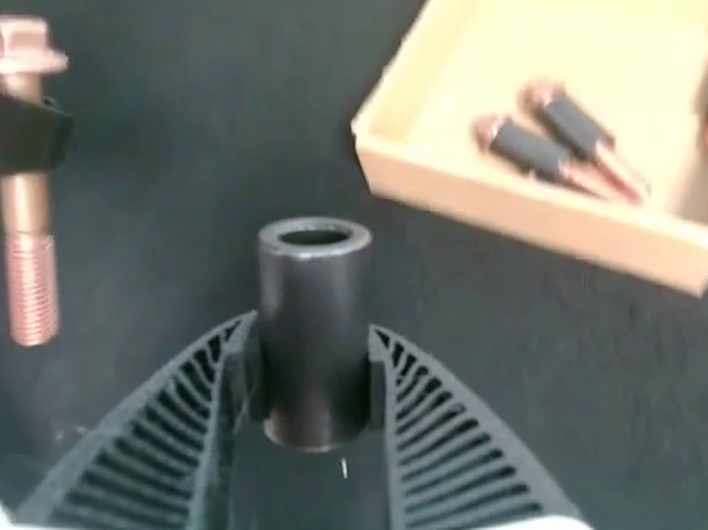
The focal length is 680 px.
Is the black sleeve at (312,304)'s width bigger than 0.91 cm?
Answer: Yep
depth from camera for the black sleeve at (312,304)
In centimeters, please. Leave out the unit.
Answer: 11.3
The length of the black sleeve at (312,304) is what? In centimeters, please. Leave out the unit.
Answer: 4.2
